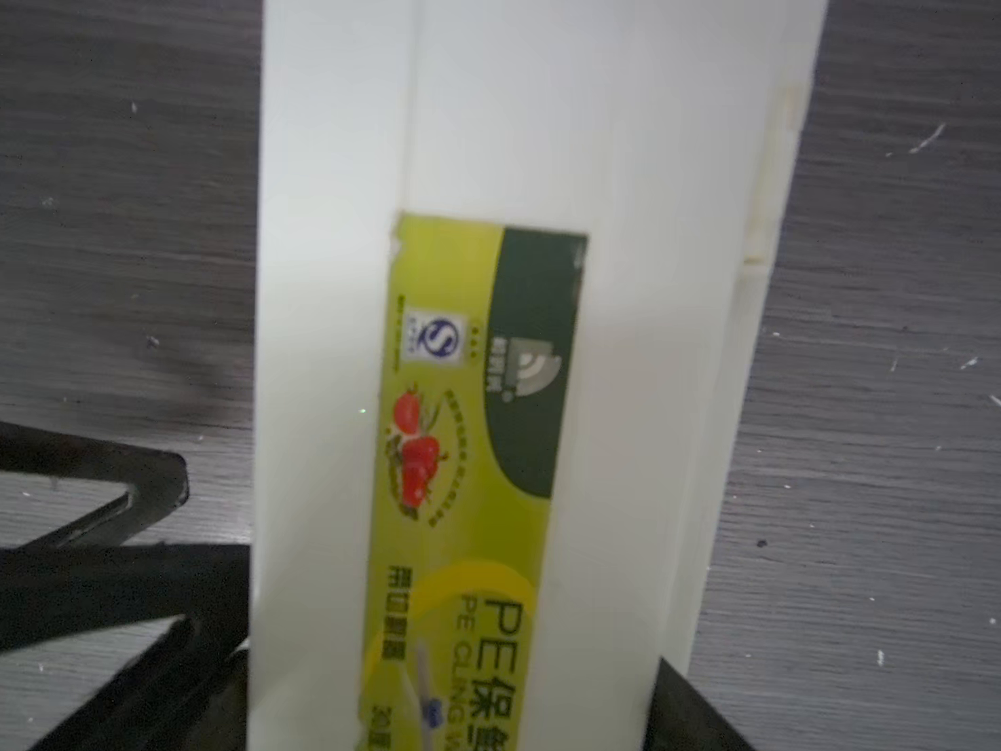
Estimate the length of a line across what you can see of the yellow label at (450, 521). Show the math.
Real size ≈ 2.7 cm
Endpoints: (373, 512), (545, 534)
Size in pixels = sqrt((545 - 373)^2 + (534 - 512)^2) = 173 px
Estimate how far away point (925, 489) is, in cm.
16.0
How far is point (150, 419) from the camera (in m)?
0.166
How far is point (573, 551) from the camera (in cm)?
7.3
